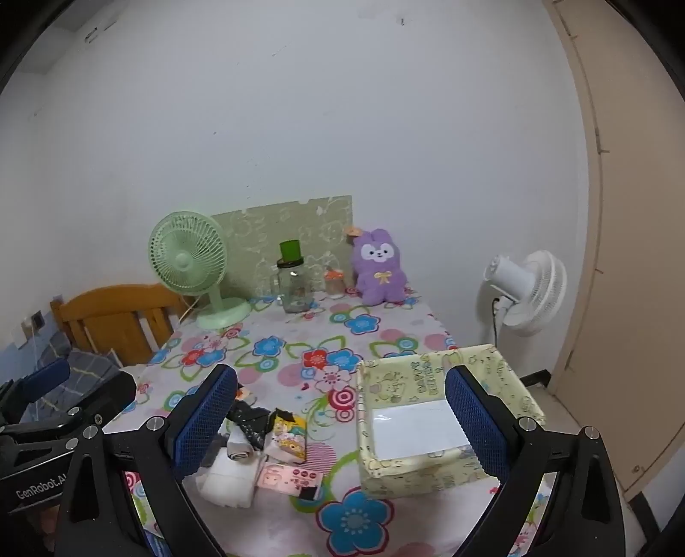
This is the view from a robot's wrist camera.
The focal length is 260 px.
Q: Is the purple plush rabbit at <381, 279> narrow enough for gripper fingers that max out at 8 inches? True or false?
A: True.
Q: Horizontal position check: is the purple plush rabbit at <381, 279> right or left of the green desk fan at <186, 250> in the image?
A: Right.
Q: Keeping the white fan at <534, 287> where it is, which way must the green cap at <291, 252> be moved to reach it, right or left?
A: Right.
